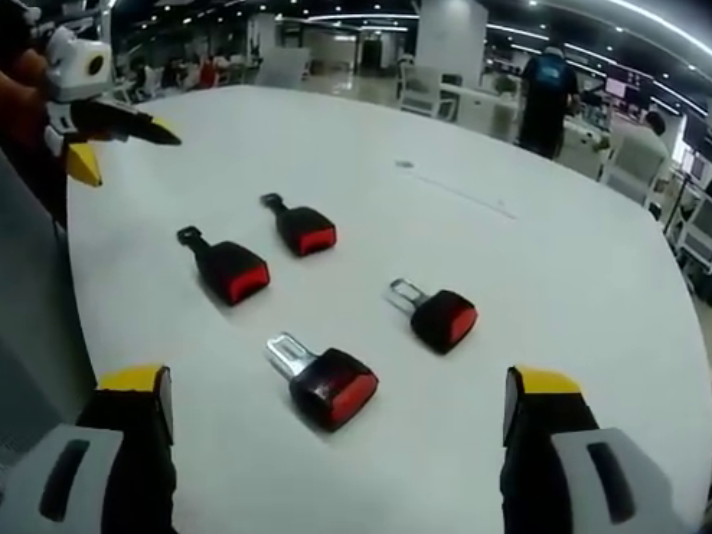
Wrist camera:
* **3D distance between the spot at pixel [325, 448] and the spot at pixel [216, 321] (mm):** 150
* **which farther the spot at pixel [363, 205] vs the spot at pixel [224, 469]:** spot at pixel [363, 205]
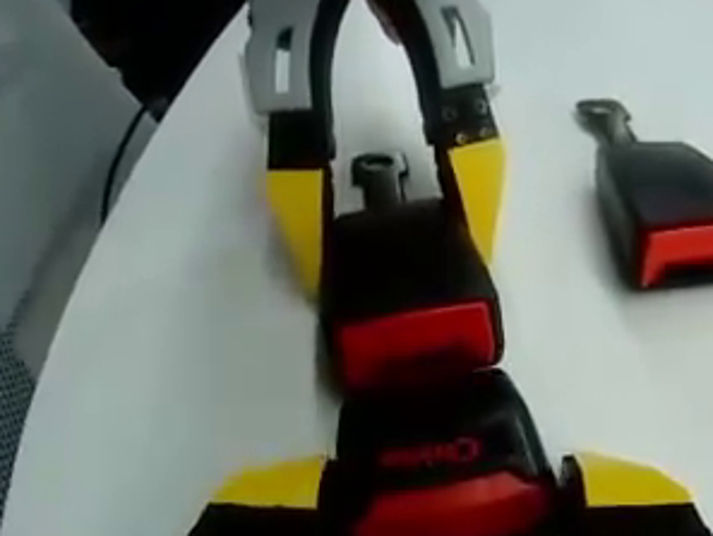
* **3D distance between the spot at pixel [577, 364] and the spot at pixel [303, 63] (mm):** 145
* **which farther the spot at pixel [303, 63] vs the spot at pixel [577, 364]:** spot at pixel [303, 63]
